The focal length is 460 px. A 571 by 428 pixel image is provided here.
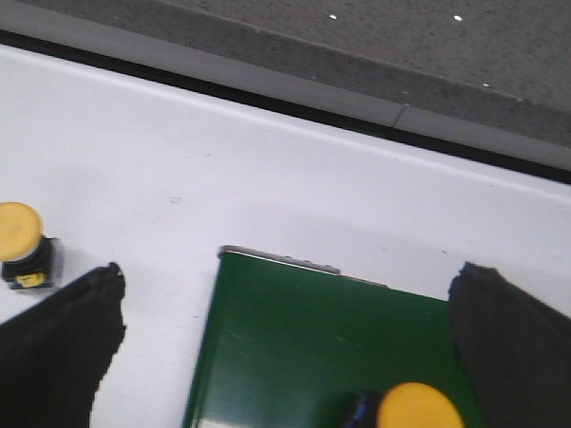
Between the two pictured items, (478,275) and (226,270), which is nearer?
(478,275)

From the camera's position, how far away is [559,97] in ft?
1.231

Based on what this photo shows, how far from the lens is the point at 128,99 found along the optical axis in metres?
0.420

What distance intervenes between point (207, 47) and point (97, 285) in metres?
0.326

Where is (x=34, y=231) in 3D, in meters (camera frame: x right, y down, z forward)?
(-0.148, 0.010, 0.280)

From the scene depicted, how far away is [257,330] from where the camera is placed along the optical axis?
28.2cm

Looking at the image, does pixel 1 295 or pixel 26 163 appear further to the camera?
pixel 26 163

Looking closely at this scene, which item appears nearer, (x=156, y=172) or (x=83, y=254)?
(x=83, y=254)

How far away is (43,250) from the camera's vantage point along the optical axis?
0.306 meters

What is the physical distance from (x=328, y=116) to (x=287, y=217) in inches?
4.75

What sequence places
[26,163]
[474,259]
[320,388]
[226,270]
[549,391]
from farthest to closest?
[474,259], [26,163], [226,270], [320,388], [549,391]

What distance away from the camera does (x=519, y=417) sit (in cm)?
8.6

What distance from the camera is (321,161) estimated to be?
425 mm

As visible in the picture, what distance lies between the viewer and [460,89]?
369mm

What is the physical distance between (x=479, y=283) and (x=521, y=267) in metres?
0.351

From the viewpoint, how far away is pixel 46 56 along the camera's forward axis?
42.6cm

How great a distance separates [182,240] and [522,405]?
308 mm

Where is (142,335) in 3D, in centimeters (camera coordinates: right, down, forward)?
(-9.9, 8.4, 33.2)

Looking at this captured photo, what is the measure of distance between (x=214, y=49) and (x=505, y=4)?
27.1 cm

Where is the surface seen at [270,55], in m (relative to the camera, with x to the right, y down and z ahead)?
(-0.012, -0.130, 0.377)

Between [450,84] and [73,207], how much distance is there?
311 millimetres

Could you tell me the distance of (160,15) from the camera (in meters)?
0.361

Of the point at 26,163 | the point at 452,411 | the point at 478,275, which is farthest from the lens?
the point at 26,163
